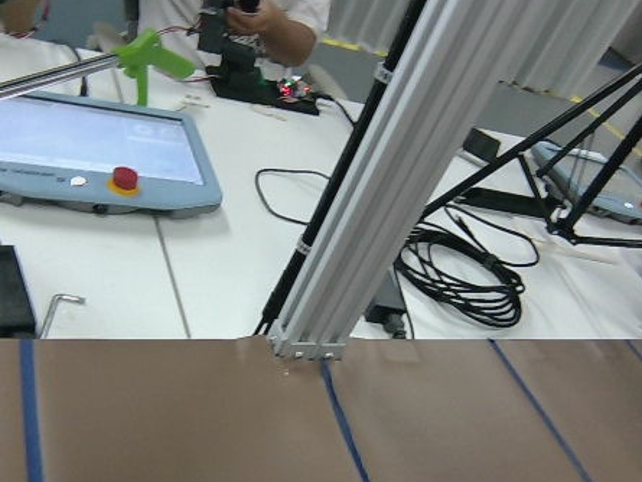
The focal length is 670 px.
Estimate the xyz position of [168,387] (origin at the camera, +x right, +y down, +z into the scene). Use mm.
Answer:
(-122, 117, 525)

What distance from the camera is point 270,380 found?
22.54 inches

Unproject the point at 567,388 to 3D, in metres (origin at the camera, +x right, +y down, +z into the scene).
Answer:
(0.274, 0.164, 0.736)

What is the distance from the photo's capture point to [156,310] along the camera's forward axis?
692 mm

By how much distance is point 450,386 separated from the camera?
66.1cm

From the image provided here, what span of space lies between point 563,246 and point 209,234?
67.9cm

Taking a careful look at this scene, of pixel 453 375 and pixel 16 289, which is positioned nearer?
pixel 16 289

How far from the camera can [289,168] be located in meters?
1.034

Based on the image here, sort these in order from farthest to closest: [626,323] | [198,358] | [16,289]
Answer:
[626,323], [16,289], [198,358]

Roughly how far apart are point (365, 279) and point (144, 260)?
11.83 inches

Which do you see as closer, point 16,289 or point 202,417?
point 202,417

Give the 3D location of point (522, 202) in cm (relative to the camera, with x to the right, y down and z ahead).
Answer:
(36.1, -6.8, 120.6)

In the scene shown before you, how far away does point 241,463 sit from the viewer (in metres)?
0.497

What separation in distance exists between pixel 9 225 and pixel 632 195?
48.75 inches

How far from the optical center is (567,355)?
78.8 cm

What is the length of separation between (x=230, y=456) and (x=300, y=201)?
0.524m

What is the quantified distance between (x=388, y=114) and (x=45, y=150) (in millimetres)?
482

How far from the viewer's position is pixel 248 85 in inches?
45.53

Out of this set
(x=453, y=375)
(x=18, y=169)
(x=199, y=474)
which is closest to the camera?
(x=199, y=474)

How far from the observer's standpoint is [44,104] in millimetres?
852

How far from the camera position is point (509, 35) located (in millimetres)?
442

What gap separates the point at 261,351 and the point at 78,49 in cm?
69.6

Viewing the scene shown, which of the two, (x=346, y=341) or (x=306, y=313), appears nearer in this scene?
(x=306, y=313)
